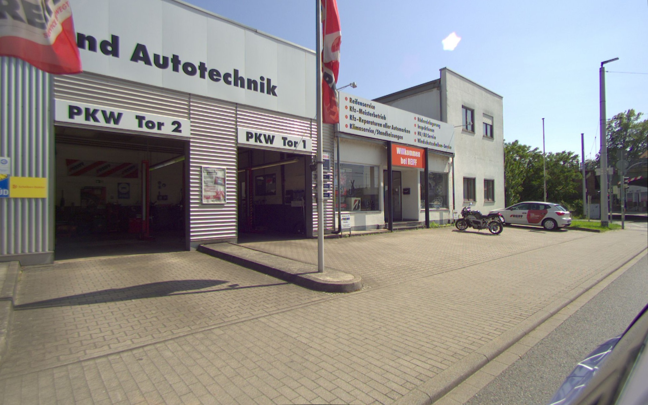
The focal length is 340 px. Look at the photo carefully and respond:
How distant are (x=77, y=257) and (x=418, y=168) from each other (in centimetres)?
1434

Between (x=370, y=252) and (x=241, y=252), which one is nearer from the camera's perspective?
(x=241, y=252)

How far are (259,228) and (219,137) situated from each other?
23.4ft

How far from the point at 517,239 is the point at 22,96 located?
15.7m

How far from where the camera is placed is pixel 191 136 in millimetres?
9435

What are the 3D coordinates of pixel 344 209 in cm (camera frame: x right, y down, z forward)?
(106, 47, 1456)

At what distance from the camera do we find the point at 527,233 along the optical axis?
15407mm

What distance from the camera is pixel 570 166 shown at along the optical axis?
130ft

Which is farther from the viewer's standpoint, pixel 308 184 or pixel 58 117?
pixel 308 184

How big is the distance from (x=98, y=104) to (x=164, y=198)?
1018cm

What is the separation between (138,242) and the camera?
464 inches

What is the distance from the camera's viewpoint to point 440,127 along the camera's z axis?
1777 centimetres

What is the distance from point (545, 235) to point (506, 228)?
2489mm

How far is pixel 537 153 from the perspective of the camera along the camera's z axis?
1591 inches

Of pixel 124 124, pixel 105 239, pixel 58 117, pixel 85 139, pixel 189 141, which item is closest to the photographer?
pixel 58 117

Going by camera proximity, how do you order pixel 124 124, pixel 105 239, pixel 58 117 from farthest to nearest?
1. pixel 105 239
2. pixel 124 124
3. pixel 58 117

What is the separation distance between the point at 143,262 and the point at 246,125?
492cm

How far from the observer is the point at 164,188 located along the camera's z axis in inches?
696

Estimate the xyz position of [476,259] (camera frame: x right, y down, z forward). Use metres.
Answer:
(4.00, 1.50, 8.54)

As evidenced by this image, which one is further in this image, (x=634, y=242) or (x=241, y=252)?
(x=634, y=242)

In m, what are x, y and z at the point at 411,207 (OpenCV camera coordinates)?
(4.76, 0.42, 17.30)

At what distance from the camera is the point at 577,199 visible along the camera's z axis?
1643 inches

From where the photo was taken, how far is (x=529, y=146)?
42.9 m
